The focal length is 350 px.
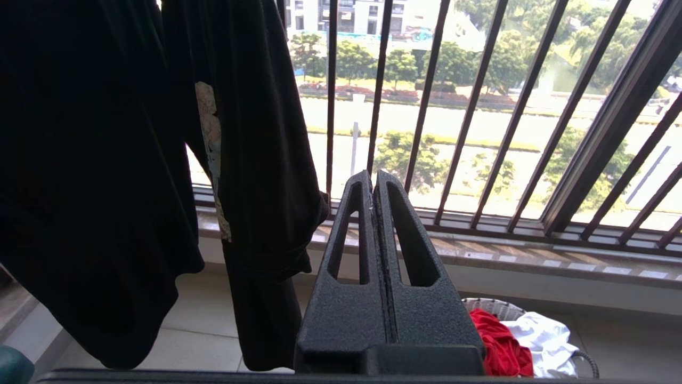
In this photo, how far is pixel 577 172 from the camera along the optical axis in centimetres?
105.7

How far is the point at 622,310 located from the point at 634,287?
0.488 ft

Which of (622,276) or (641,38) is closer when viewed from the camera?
(641,38)

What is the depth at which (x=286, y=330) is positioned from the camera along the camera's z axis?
1.882 ft

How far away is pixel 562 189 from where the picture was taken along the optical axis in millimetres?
1121

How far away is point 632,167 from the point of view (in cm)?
100.1

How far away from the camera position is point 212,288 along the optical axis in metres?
1.32

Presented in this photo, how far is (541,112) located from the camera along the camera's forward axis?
94.7 cm

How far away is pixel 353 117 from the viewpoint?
1005 millimetres

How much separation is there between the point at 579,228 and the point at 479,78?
2.281 ft

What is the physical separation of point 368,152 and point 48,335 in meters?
1.14

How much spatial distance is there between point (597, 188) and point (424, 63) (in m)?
0.71

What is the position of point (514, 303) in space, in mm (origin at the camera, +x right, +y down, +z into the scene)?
(655, 405, 1300)

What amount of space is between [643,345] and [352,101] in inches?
52.77

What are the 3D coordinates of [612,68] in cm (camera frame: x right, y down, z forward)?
(67.6, -31.5, 86.1)

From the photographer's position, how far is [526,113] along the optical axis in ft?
3.12

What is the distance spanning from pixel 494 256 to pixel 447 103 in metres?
0.55

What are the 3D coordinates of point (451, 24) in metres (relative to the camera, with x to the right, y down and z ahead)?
(0.261, -0.400, 0.816)

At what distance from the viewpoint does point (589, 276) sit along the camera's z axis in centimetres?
114.9

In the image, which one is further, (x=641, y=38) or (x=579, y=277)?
(x=579, y=277)

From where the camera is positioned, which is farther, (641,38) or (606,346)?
(606,346)
